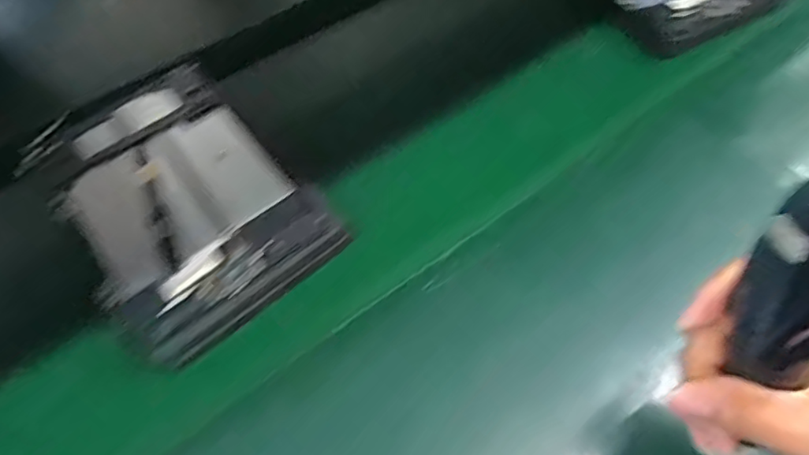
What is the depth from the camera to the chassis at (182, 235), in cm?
43.8
